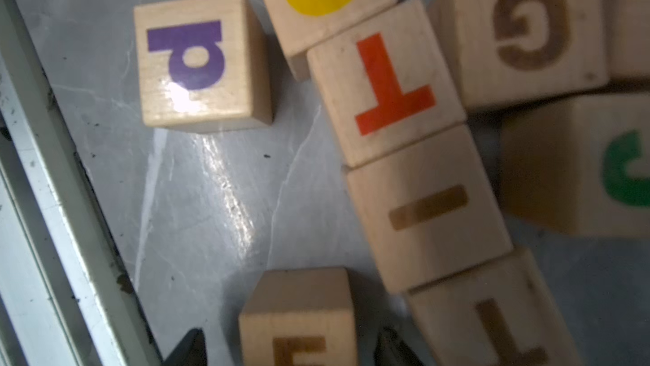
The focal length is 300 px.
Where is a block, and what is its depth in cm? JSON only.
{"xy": [296, 319], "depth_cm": 7.7}
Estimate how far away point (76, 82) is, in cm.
11.2
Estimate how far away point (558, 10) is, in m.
0.07
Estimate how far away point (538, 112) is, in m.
0.08
